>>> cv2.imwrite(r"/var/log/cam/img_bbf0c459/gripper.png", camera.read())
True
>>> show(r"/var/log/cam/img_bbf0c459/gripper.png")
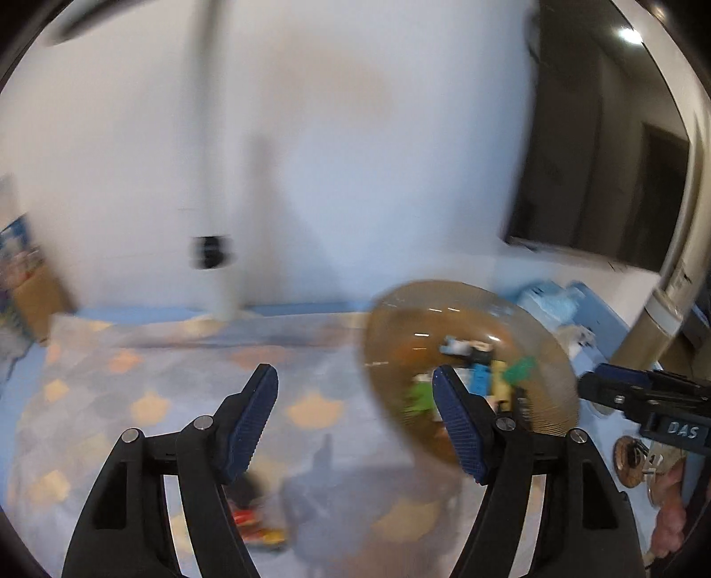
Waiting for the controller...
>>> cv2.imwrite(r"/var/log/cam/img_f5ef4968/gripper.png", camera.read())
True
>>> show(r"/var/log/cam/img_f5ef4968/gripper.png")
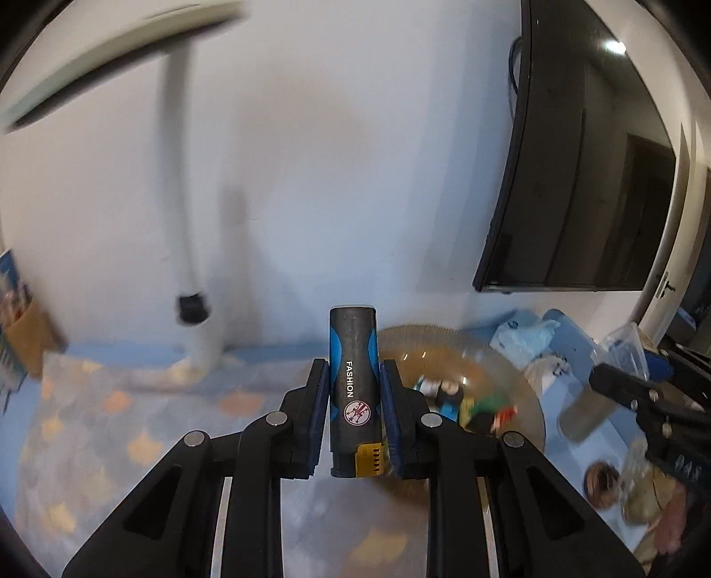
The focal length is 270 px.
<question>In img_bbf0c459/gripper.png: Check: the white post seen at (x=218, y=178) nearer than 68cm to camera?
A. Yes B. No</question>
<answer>A.</answer>
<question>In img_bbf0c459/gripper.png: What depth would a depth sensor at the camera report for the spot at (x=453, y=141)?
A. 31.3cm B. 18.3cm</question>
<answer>A.</answer>
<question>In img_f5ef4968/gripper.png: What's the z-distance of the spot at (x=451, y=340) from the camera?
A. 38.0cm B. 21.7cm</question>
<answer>A.</answer>
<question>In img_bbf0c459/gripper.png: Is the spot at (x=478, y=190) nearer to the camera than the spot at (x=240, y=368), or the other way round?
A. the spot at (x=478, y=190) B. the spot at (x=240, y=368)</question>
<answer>B.</answer>
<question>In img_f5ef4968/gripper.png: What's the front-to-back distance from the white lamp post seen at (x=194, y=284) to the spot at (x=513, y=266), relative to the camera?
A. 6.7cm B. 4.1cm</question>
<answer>A.</answer>
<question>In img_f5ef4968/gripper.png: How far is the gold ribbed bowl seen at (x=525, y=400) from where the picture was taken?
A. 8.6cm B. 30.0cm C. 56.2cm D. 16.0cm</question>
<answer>B.</answer>
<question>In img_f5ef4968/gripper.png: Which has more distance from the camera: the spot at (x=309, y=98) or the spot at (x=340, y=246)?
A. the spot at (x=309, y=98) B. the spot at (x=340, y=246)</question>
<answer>B.</answer>
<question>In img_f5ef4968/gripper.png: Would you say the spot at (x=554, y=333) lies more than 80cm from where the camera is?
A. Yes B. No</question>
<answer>B.</answer>
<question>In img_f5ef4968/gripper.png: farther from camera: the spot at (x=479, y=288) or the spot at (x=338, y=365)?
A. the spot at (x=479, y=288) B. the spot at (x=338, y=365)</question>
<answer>A.</answer>
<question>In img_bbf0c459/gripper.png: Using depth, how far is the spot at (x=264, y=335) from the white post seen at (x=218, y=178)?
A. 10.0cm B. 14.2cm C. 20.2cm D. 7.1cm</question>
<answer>C.</answer>
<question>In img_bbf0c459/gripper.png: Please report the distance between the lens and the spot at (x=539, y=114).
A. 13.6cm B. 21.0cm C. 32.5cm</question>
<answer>B.</answer>
